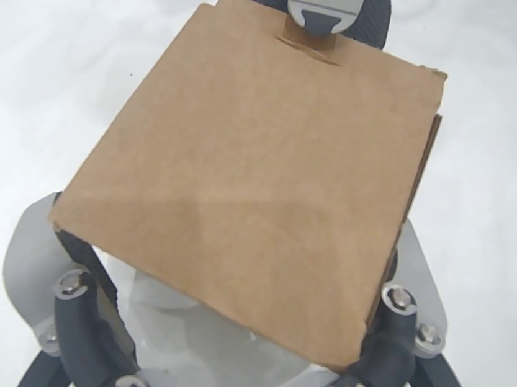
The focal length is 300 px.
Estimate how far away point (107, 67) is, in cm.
17.8
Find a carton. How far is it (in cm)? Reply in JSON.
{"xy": [258, 180], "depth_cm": 7.6}
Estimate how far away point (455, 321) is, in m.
0.144
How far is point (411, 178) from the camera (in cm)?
8.1
